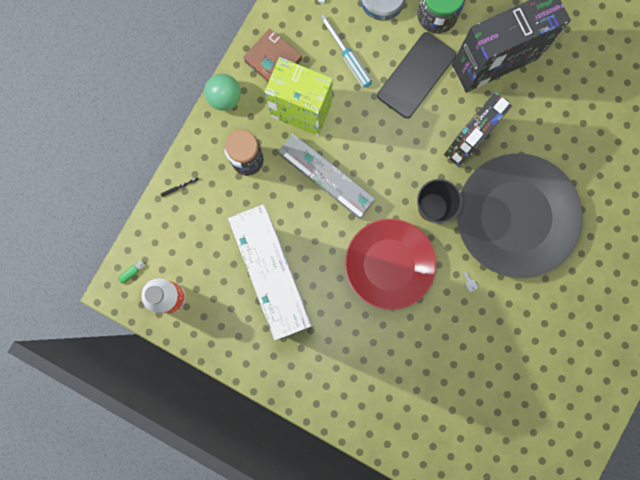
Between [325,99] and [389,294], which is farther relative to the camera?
[389,294]

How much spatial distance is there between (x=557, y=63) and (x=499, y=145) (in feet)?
0.630

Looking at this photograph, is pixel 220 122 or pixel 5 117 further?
pixel 5 117

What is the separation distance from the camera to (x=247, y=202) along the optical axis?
4.896ft

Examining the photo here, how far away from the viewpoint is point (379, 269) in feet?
4.842

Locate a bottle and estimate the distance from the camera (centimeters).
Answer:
(163, 296), 133.6 centimeters

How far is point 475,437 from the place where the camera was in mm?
1449

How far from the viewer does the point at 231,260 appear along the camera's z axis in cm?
148.1

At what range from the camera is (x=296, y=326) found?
3.805 ft

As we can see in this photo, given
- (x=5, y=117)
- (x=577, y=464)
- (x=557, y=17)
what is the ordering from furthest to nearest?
(x=5, y=117)
(x=577, y=464)
(x=557, y=17)

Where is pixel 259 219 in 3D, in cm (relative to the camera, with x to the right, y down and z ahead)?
(-8.8, -3.0, 117.5)

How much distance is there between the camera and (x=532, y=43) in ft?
4.460

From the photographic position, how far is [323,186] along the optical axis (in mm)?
1460

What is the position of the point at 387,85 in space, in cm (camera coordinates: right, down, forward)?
(12.5, -28.6, 150.6)

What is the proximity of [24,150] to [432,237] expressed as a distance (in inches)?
51.40

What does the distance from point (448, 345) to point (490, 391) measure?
0.110 m

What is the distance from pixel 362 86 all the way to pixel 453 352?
515 mm

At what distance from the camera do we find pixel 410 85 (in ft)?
4.942
